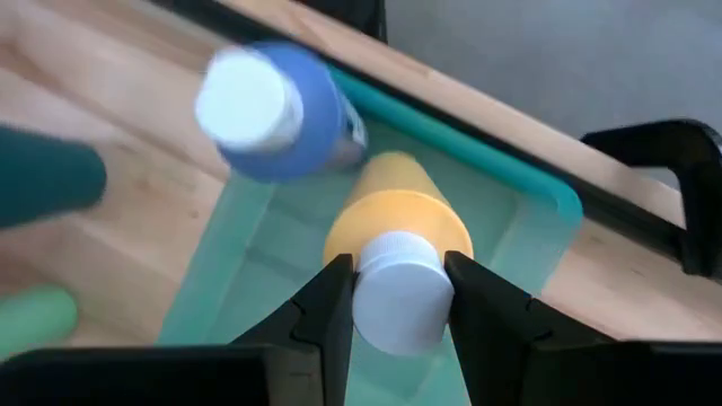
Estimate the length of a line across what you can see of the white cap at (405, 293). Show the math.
Actual span ~ 2.4 cm
Edges: (356, 286), (452, 300)
Apparent span = sqrt((452 - 356)**2 + (300 - 286)**2) = 97 px
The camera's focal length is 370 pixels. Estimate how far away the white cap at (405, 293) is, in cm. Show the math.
Depth = focal length * actual span / apparent span = 370 * 2.4 / 97 = 9.2 cm
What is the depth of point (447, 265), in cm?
9.6
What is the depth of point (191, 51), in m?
0.269
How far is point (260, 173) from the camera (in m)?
0.131
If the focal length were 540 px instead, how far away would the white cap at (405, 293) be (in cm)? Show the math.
Depth = focal length * actual span / apparent span = 540 * 2.4 / 97 = 13.4 cm
